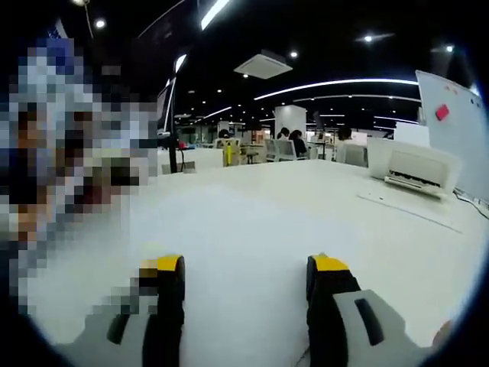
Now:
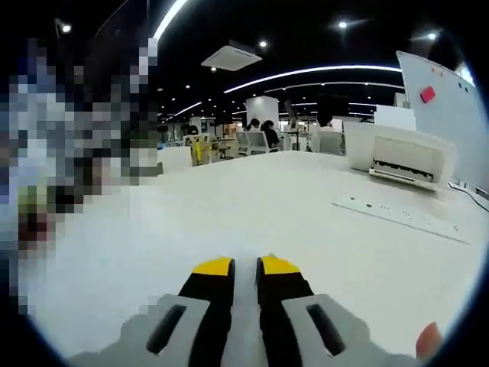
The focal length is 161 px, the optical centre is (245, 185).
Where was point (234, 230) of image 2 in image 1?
[295, 203]
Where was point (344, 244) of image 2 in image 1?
[363, 214]
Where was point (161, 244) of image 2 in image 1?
[247, 208]
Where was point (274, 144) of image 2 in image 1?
[301, 153]
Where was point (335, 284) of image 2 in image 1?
[359, 228]
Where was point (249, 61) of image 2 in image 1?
[280, 70]
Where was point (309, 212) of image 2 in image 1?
[339, 198]
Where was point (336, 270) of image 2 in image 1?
[359, 223]
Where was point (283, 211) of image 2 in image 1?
[322, 196]
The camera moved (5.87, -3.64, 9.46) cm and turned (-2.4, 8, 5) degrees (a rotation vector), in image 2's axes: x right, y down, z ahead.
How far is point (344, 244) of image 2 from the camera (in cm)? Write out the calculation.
Same point in image 1: (363, 214)
Lens distortion: too large to triangulate
Depth ~ 12.8 cm
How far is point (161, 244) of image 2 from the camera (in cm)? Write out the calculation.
Same point in image 1: (247, 208)
Lens distortion: too large to triangulate
Depth ~ 14.3 cm
